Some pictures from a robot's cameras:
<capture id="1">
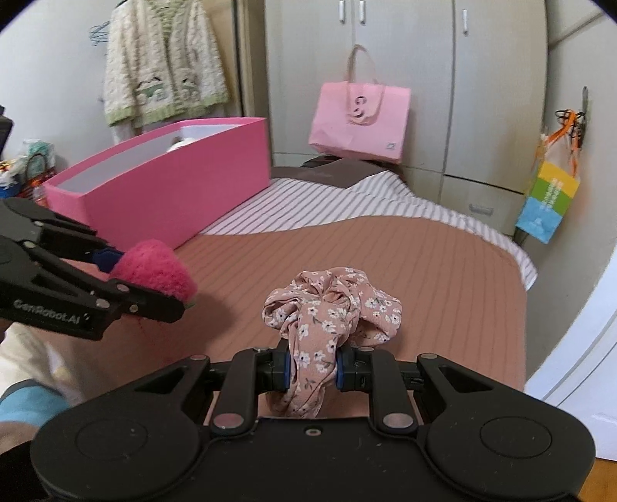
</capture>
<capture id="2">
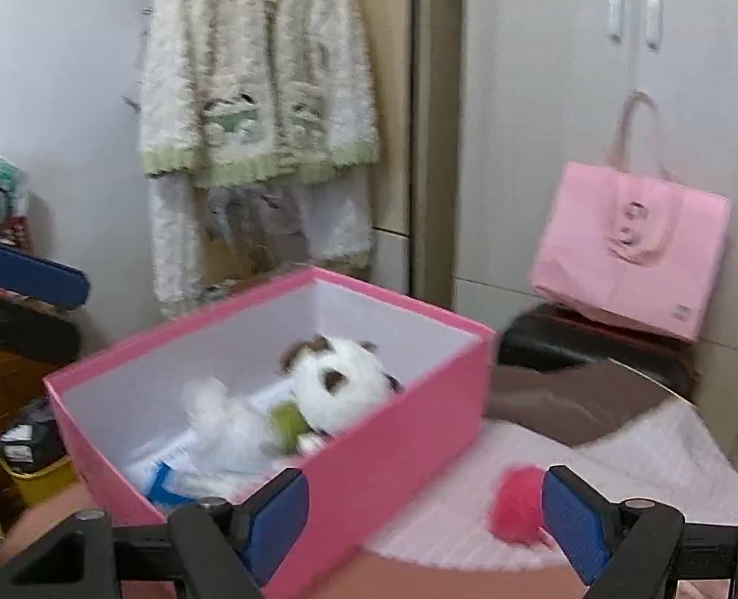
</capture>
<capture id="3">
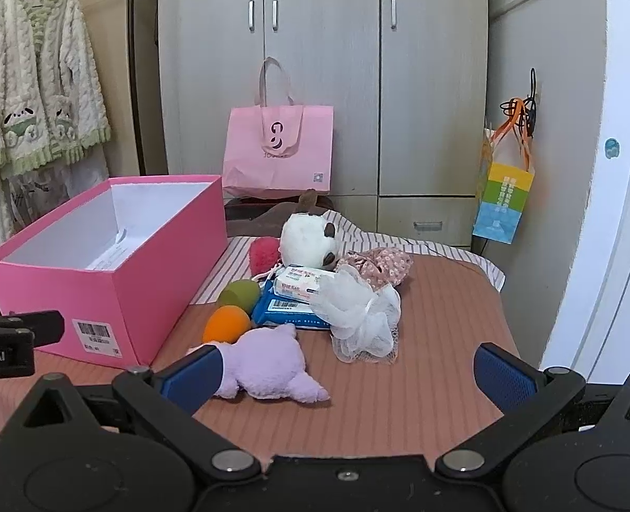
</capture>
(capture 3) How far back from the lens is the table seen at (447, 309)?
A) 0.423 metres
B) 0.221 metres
A
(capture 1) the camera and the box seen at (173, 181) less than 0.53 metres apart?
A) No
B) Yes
B
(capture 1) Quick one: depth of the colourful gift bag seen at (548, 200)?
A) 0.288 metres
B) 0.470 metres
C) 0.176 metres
B
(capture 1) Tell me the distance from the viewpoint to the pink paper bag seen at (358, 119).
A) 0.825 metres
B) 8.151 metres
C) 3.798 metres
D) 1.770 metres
A
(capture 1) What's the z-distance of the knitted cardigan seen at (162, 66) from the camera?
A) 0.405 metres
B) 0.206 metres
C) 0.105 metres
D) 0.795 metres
D
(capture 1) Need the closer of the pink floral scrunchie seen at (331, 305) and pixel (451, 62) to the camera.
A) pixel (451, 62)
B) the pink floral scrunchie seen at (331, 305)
B
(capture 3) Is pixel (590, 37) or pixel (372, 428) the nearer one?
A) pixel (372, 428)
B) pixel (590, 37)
A
